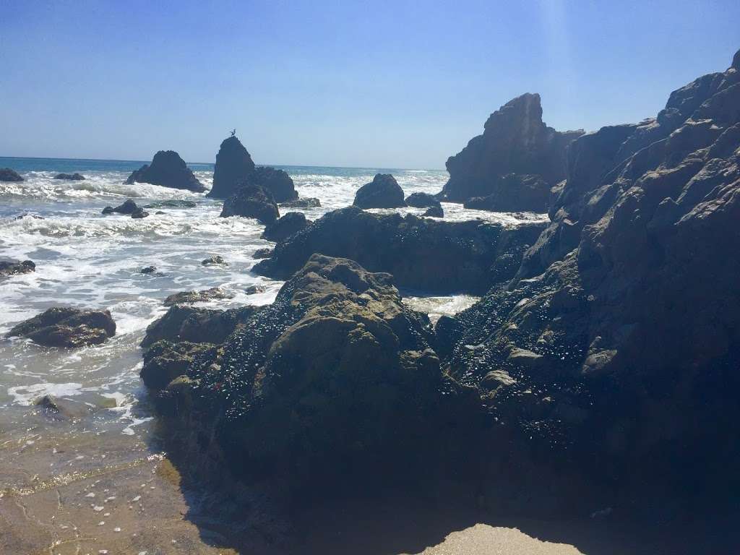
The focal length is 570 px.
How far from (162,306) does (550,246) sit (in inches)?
403

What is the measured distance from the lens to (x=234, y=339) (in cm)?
964

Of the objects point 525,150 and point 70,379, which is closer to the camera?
point 70,379

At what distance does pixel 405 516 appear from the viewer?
6898mm

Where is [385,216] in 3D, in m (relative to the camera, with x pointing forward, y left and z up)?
(19.94, -0.54, 2.12)

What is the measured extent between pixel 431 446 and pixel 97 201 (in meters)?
45.6

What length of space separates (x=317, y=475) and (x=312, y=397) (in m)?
1.00

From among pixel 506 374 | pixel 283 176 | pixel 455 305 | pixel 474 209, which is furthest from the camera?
pixel 283 176

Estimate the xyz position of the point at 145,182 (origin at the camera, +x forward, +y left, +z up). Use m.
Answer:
(63.69, 24.87, 10.53)

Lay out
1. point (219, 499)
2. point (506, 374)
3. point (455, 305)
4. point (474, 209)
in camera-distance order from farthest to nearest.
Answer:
point (474, 209), point (455, 305), point (506, 374), point (219, 499)

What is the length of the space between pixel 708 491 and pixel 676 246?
3.35 metres

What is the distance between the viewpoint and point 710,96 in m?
11.2

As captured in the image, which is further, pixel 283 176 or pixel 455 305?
pixel 283 176

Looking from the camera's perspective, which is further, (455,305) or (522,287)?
(455,305)

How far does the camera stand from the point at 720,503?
7008mm

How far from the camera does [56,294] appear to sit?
16812mm

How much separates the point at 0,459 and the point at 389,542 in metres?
5.56

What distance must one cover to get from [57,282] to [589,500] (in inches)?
669

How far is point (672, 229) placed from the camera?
28.2ft

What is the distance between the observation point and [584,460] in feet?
24.2

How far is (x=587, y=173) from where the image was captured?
46.3 feet

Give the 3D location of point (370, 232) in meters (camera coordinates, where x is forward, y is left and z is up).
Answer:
(19.17, -0.01, 1.51)

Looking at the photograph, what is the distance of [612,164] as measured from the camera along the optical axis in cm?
1367
